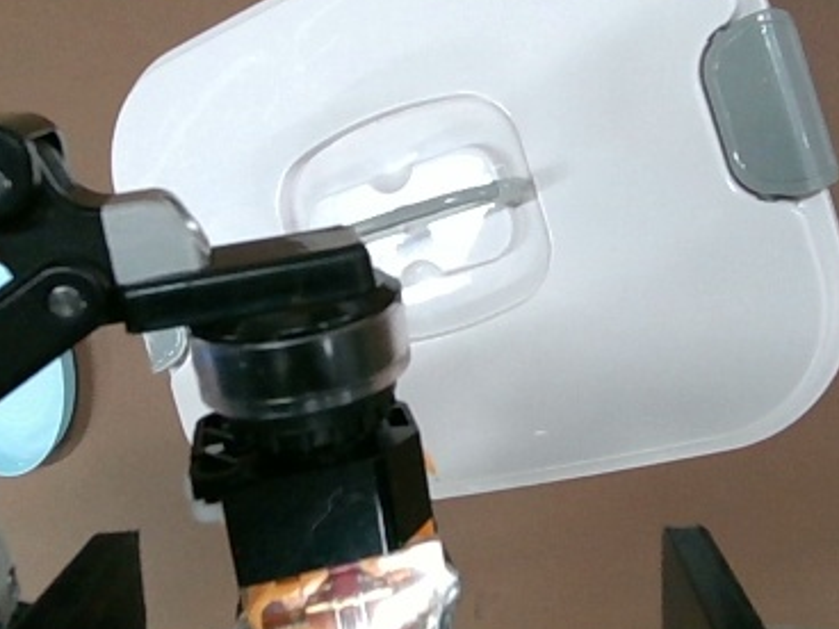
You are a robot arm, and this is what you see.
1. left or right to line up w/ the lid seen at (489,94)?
Right.
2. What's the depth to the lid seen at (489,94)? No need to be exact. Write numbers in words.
Thirty-five centimetres.
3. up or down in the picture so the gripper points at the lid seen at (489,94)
Up.
